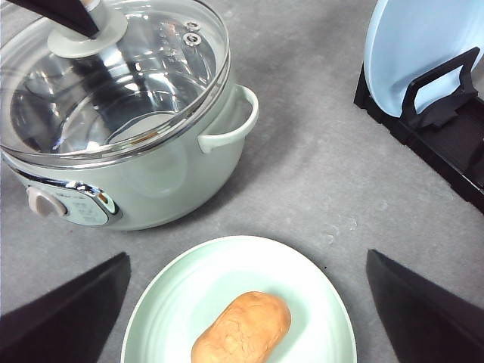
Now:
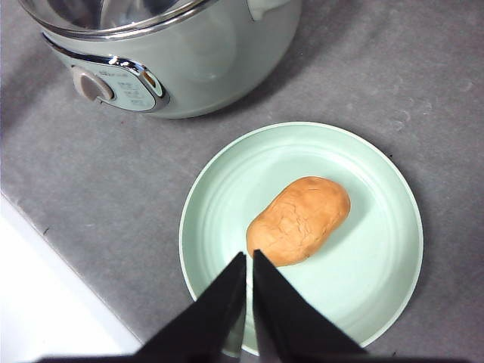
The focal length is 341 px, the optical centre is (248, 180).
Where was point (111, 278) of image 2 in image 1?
out of view
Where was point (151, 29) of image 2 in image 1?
[111, 162]
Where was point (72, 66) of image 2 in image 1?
[29, 186]
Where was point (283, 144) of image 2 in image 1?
[229, 256]
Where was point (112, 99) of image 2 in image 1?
[65, 215]
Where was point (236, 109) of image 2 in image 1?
[186, 220]
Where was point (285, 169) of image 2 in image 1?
[231, 281]
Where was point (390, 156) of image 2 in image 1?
[324, 268]
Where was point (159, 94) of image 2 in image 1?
[112, 211]
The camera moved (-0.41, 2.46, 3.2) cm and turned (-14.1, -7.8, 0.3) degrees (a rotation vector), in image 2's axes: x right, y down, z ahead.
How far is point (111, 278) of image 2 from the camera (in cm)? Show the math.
Same point in image 1: out of view, so can't triangulate
Depth by eye: about 33.2 cm
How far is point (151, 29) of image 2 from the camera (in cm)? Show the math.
Same point in image 1: (111, 162)
Lens distortion: small
With the camera's turn undone = (111, 162) rotated by (14.1, 7.8, -0.3) degrees = (158, 78)
Parallax in y = 78 - 29 = 49 px
Pixels from centre = 78 - 180 = -102 px
Depth = (focal length * move down - pixels from centre * move ahead) / parallax = (341 * 2.46 - (-102) * 3.2) / 49 = (838.86 - (-326.4)) / 49 = 1165.26 / 49 = 23.8 cm
